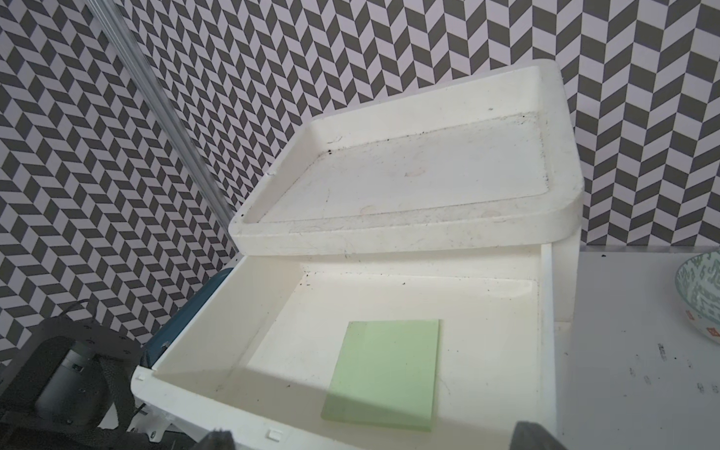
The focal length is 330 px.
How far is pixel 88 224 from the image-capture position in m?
0.59

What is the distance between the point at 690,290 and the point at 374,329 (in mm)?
380

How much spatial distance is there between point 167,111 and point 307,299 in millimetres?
597

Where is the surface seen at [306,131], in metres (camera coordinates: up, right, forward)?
(0.103, -0.064, 0.398)

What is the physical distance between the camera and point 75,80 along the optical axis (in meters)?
0.57

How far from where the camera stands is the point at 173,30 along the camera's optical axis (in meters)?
0.58

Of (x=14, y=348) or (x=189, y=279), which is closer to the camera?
(x=14, y=348)

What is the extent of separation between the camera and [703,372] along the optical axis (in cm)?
33.8

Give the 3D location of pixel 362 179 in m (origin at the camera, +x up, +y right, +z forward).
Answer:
(0.038, 0.002, 0.308)

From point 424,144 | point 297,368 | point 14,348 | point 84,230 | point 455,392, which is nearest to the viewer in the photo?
point 455,392

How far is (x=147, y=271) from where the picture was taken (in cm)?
68.4

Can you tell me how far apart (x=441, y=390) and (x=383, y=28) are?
0.43 m

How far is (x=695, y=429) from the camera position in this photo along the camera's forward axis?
0.30 m

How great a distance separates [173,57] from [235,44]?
153 mm

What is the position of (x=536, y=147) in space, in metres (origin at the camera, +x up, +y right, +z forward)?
(0.053, 0.131, 0.259)

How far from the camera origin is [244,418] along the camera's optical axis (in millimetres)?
166

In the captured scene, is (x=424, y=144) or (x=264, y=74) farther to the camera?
(x=264, y=74)

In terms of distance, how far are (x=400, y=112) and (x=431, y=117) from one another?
3.3 cm

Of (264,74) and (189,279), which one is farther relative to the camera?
(189,279)

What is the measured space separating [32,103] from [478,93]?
0.68m

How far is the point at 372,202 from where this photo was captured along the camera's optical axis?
266 mm

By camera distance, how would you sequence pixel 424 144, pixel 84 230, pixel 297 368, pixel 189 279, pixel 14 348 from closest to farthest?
pixel 297 368 → pixel 424 144 → pixel 14 348 → pixel 84 230 → pixel 189 279

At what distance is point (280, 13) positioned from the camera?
502 millimetres
